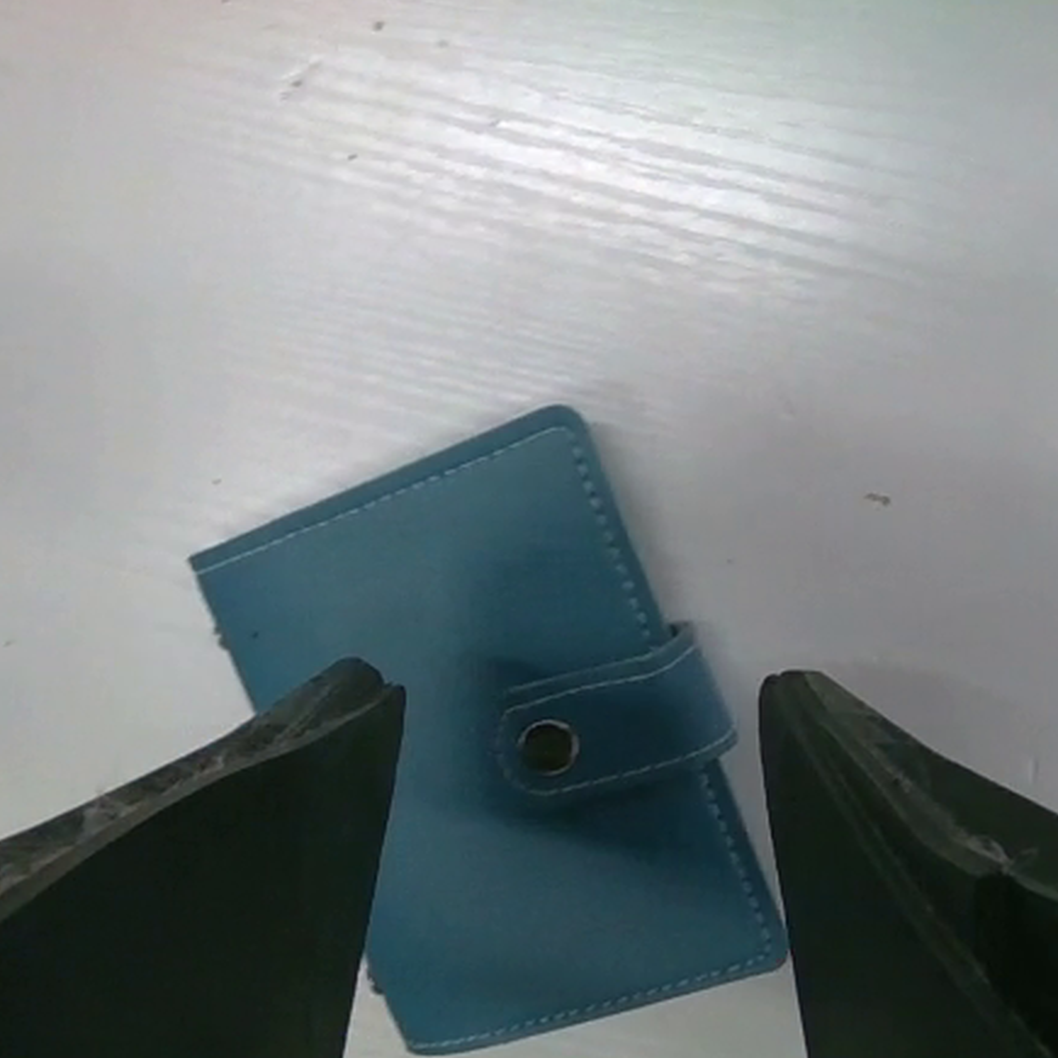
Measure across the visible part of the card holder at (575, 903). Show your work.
Real size ~ 10.6 cm
Edge pixels: (390, 475), (616, 1011)
Apparent size = sqrt((616 - 390)**2 + (1011 - 475)**2) = 582 px
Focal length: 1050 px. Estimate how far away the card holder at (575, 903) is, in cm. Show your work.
Distance from the camera = focal length * real size / apparent size = 1050 * 10.6 / 582 = 19.1 cm
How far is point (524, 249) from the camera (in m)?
0.184
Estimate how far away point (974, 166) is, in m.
0.172
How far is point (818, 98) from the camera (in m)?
0.173
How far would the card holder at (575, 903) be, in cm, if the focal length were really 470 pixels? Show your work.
Distance from the camera = focal length * real size / apparent size = 470 * 10.6 / 582 = 8.6 cm
